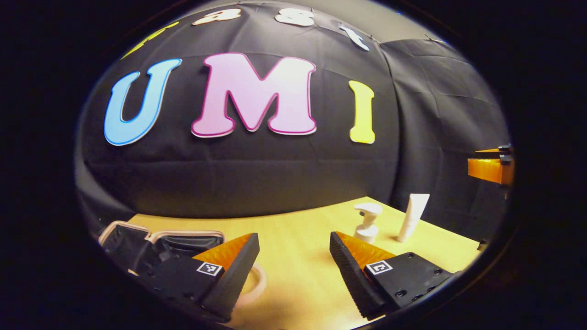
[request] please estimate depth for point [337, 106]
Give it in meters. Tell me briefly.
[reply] The range from the camera to point [337, 106] is 0.446 meters.
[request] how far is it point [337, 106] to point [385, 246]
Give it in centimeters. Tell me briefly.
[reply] The distance separating point [337, 106] and point [385, 246] is roughly 52.7 centimeters.
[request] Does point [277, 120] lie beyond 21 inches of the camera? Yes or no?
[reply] no
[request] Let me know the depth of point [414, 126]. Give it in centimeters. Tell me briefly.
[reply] The camera is separated from point [414, 126] by 56.4 centimeters.
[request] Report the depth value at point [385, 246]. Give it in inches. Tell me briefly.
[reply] The camera sees point [385, 246] at a depth of 11.7 inches.
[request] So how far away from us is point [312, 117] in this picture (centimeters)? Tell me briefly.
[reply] Point [312, 117] lies at roughly 42.0 centimeters from the camera.
